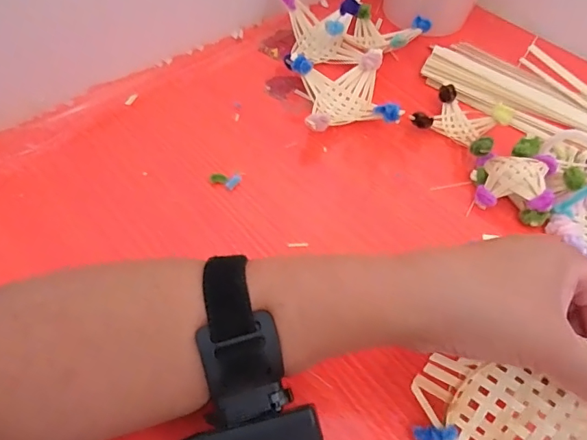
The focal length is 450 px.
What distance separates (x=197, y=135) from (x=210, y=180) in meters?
0.057

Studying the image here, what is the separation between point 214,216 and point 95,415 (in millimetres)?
171

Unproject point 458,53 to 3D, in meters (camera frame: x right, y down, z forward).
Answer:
(0.167, -0.169, 0.467)

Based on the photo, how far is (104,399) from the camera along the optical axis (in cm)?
19.5

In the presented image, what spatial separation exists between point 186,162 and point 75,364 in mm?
212

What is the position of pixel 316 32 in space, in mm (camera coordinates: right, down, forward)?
(24, -196, 472)

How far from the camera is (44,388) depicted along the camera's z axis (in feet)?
0.598

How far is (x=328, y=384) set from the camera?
0.273 meters

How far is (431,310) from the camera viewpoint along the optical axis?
0.669 ft

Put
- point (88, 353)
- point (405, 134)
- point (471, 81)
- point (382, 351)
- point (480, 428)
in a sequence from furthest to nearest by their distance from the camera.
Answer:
point (471, 81) → point (405, 134) → point (382, 351) → point (480, 428) → point (88, 353)

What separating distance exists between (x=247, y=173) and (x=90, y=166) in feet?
0.416

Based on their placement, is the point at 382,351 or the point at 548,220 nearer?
the point at 382,351

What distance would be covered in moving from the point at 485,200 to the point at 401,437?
195 mm

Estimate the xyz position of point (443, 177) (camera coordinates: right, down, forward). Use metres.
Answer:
(0.126, -0.036, 0.387)

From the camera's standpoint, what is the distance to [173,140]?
38.3cm

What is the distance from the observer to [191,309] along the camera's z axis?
202 mm

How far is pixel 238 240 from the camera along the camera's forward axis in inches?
12.92

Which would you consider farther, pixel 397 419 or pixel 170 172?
pixel 170 172

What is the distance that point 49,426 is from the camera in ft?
0.637

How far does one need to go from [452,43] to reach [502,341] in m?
0.374

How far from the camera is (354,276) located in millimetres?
208

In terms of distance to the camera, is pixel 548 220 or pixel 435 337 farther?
pixel 548 220

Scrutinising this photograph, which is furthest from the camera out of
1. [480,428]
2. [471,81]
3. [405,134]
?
[471,81]
